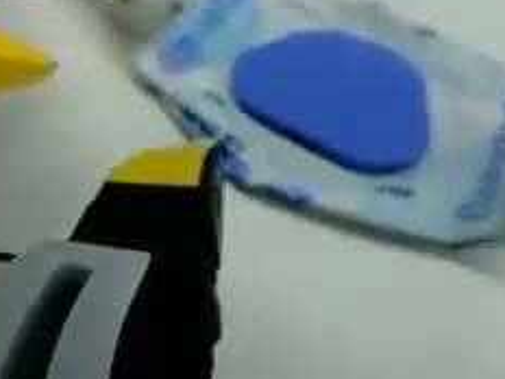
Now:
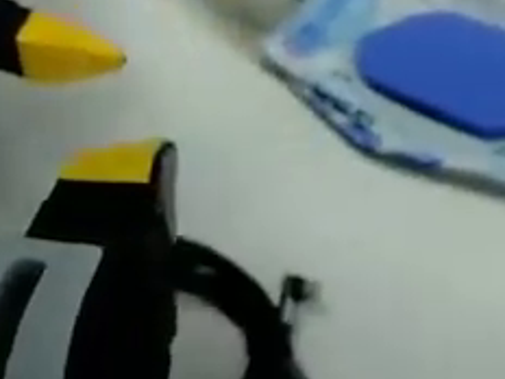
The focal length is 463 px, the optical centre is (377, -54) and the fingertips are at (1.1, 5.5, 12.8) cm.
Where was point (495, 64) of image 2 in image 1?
[381, 89]
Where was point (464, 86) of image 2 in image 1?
[346, 113]
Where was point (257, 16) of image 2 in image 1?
[134, 27]
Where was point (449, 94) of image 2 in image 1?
[328, 123]
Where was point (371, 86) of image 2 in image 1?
[244, 109]
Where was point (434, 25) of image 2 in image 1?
[319, 43]
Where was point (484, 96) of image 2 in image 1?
[366, 126]
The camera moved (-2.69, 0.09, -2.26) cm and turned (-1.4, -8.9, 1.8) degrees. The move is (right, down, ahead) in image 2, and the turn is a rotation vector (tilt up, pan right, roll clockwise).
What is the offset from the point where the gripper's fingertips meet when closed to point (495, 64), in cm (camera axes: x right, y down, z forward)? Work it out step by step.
Same point in image 1: (381, 89)
Lens distortion: too large to triangulate
Depth by eye ≈ 24.6 cm
Right of the camera ≈ 6.6 cm
Down from the camera ≈ 6.5 cm
From the fingertips = (right, down, depth) − fingertips = (6.6, 6.5, 24.6) − (1.1, 5.5, 12.8) = (5.5, 1.0, 11.8) cm
If I closed now, would that point be between the fingertips? no
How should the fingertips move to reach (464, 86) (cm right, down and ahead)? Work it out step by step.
Same point in image 1: (346, 113)
Lens distortion: too large to triangulate
Depth by eye ≈ 23.7 cm
Right of the camera ≈ 4.7 cm
Down from the camera ≈ 7.5 cm
From the fingertips = (right, down, depth) − fingertips = (4.7, 7.5, 23.7) − (1.1, 5.5, 12.8) = (3.6, 2.0, 10.9) cm
If I closed now, would that point be between the fingertips? no
